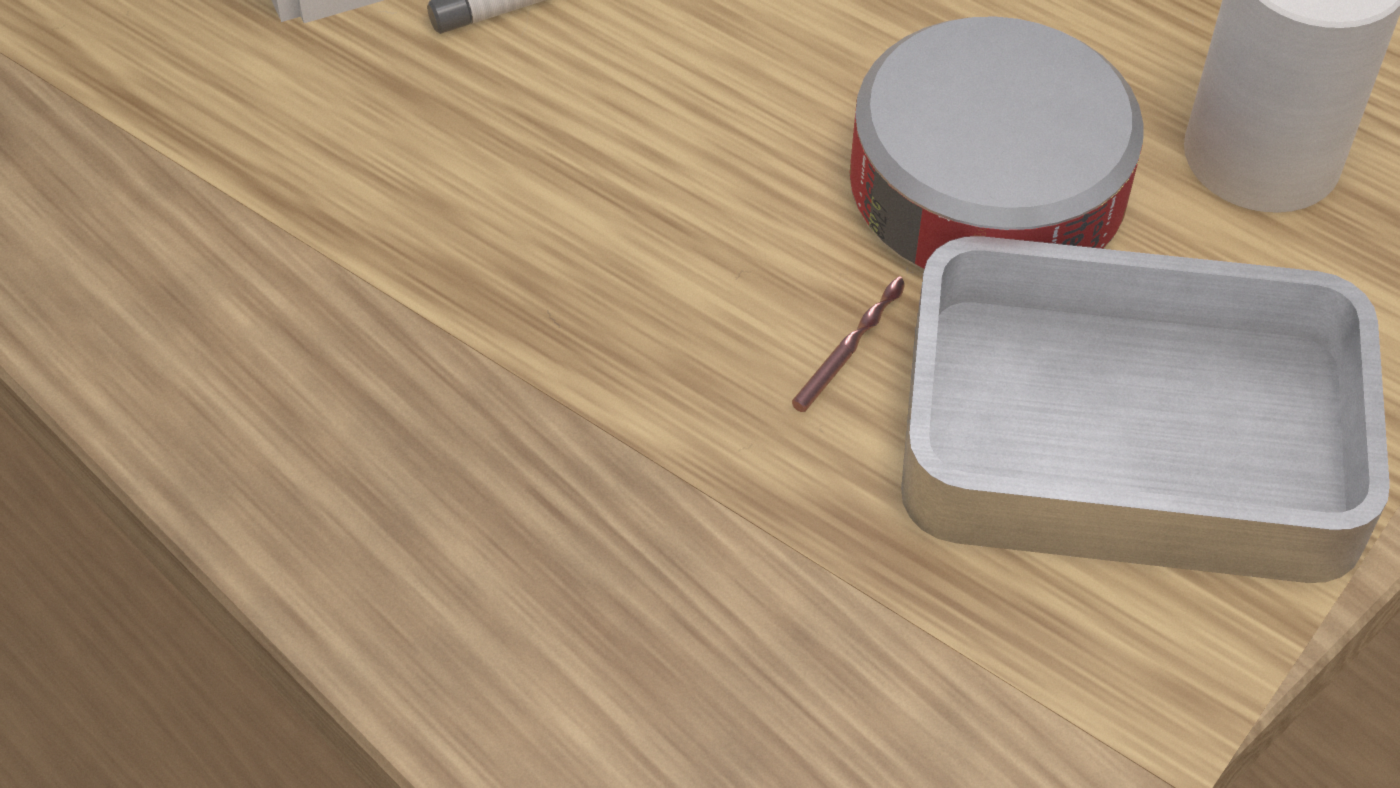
Give your best guess for how wide the can at (993,139) is. In cm, please. Leave out the unit.
=> 8.6
Quick check: width of the tray (cm)? Leave out the unit.
=> 12.7
Compute the depth of the drill bit in camera coordinates. In cm, please. Leave out the unit.
=> 62.6
